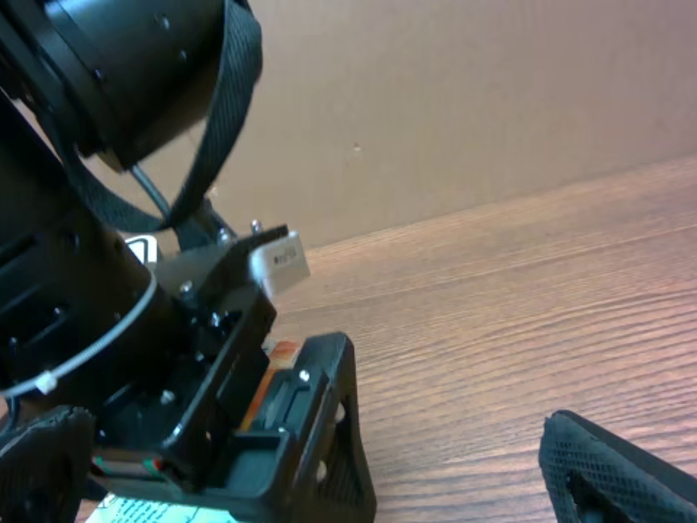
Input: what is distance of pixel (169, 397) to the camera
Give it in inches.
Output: 5.3
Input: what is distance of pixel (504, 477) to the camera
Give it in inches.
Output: 11.0
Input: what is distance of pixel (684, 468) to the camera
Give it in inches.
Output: 10.3
